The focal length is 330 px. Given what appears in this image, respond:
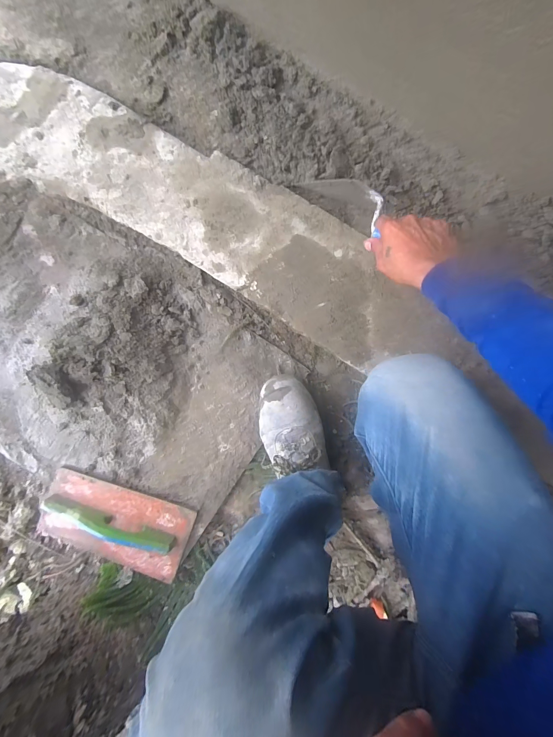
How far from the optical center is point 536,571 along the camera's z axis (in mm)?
324

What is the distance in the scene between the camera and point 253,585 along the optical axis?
254mm

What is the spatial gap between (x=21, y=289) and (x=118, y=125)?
37.2cm

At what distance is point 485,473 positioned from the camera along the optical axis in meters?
0.350

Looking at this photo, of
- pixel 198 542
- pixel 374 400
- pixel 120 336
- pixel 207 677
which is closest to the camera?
pixel 207 677

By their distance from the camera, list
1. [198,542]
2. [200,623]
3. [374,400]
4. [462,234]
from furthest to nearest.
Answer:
[198,542] > [462,234] > [374,400] > [200,623]

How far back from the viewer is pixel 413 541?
36.0cm

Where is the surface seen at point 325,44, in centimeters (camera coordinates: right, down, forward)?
(7.6, -49.8, 50.3)

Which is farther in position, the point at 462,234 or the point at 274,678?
the point at 462,234

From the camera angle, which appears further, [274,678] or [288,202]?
[288,202]

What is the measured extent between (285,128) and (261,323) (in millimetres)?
325

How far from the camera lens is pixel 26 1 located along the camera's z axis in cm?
61.2

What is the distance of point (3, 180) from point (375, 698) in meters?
0.902

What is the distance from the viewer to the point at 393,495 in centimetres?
39.3

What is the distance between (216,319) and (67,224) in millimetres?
345

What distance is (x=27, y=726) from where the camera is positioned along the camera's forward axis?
414 millimetres

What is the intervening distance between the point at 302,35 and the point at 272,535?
71.2 cm

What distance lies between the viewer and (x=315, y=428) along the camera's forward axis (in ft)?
1.901

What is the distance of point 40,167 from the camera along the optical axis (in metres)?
0.595

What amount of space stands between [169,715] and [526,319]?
0.401 m

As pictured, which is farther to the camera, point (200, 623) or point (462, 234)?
point (462, 234)

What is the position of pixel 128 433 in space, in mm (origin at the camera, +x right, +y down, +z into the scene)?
(-300, 132, 663)

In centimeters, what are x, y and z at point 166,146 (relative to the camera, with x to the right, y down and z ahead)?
(-18.9, -38.1, 56.3)
